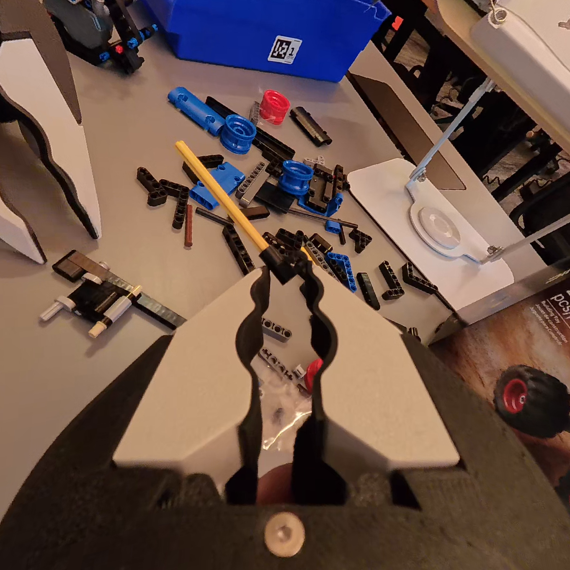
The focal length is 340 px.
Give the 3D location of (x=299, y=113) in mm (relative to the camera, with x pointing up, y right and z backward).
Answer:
(202, 19, -410)

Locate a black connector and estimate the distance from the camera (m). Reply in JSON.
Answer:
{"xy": [279, 262], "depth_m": 0.136}

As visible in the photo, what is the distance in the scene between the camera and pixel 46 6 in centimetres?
29.3

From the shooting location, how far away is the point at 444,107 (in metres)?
2.40

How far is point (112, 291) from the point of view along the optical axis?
0.20 meters

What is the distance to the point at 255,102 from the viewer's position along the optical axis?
383 mm

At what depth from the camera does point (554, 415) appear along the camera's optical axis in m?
0.23

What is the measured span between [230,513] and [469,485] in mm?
42

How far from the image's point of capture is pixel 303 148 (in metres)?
0.39

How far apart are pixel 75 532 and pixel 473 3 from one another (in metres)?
0.41

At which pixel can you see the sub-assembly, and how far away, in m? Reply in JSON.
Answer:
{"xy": [95, 297], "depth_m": 0.194}

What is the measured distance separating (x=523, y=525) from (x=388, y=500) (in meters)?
0.02

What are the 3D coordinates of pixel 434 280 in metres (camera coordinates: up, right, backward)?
(0.004, 0.161, -0.360)

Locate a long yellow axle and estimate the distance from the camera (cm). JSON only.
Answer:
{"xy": [217, 195], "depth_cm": 14.1}

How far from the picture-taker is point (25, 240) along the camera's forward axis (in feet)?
0.61

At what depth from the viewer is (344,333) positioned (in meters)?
0.09
